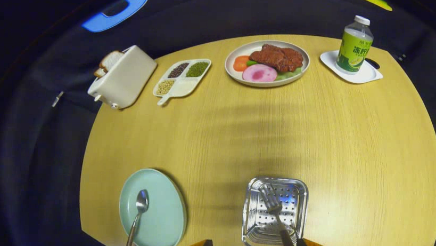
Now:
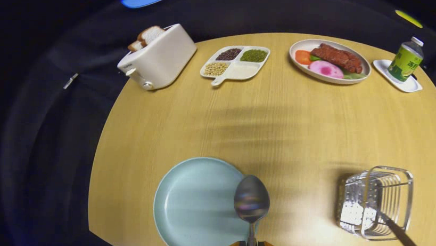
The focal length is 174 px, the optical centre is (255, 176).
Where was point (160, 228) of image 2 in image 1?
[126, 227]
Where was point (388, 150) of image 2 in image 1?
[318, 152]
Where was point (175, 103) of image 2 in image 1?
[135, 121]
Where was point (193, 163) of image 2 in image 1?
[141, 174]
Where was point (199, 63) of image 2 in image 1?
[155, 81]
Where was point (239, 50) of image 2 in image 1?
[186, 64]
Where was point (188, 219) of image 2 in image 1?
[144, 220]
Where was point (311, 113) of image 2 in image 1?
[237, 122]
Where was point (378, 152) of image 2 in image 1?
[304, 155]
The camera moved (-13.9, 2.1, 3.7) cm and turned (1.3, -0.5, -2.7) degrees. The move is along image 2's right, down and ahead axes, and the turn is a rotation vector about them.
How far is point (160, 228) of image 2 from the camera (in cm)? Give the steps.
Same point in image 1: (126, 227)
Lens distortion: too large to triangulate
Depth by eye ≈ 29.6 cm
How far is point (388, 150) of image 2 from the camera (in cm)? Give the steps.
Same point in image 1: (318, 152)
Lens distortion: too large to triangulate
Depth by eye ≈ 26.5 cm
